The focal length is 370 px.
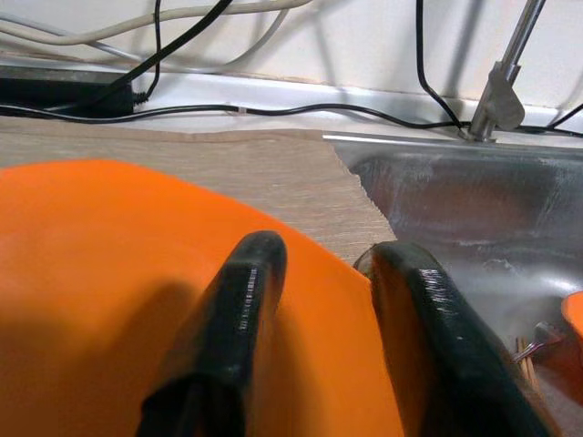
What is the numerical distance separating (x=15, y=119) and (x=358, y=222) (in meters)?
0.280

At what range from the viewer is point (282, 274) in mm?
98

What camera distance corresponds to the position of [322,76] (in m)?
0.442

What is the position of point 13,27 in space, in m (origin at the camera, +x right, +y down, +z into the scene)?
(-0.256, -0.175, 0.335)

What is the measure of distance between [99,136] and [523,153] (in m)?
0.459

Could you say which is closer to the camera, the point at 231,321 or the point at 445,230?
the point at 231,321

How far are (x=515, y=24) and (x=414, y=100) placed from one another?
0.152 m

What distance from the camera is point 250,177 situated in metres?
0.269

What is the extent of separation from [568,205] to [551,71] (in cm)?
18.9

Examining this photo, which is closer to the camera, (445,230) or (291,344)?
(291,344)

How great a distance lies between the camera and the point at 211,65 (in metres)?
0.407

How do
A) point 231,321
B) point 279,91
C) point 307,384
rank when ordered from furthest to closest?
point 279,91
point 307,384
point 231,321

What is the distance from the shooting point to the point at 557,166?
0.450m

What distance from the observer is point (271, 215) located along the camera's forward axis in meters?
0.225

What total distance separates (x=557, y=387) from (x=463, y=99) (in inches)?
14.05

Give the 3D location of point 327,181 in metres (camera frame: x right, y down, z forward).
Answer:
(0.025, -0.027, 0.269)

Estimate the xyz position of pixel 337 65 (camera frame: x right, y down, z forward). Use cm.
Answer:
(5.2, -18.5, 43.9)

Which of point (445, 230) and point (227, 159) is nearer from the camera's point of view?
point (227, 159)

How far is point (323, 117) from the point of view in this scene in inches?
17.33

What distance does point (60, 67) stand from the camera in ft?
1.162

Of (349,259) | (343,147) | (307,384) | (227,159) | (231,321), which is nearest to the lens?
(231,321)

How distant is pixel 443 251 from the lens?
1.522 feet

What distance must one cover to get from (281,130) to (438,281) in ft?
0.950
